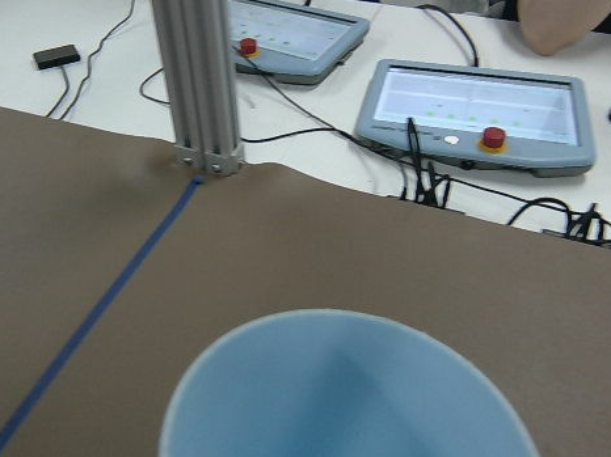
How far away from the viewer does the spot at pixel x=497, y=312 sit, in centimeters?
49.2 cm.
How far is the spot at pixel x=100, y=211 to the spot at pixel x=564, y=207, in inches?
19.2 in.
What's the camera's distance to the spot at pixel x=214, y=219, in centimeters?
57.0 cm.
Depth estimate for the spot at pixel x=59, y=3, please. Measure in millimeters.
1161 mm.
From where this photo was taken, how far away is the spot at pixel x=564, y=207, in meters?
0.670 m.
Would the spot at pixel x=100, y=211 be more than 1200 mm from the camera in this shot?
No.
